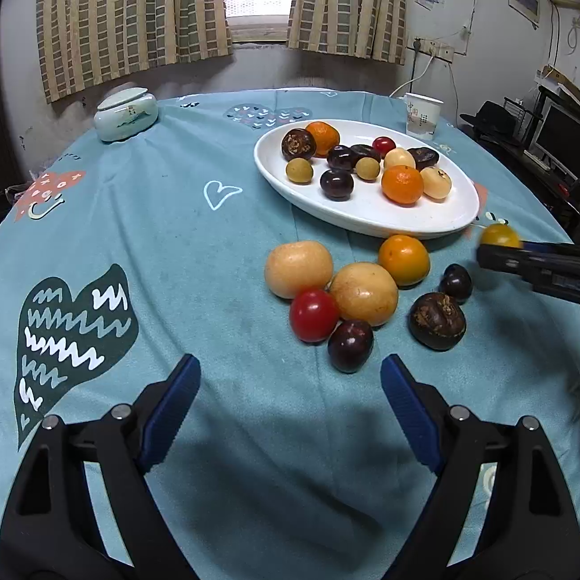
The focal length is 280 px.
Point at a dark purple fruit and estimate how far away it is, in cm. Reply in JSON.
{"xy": [350, 345], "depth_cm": 14.6}
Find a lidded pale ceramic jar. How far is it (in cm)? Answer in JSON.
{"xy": [126, 113], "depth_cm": 36.3}
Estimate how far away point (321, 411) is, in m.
0.141
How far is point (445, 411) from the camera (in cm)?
7.3
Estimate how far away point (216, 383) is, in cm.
14.9
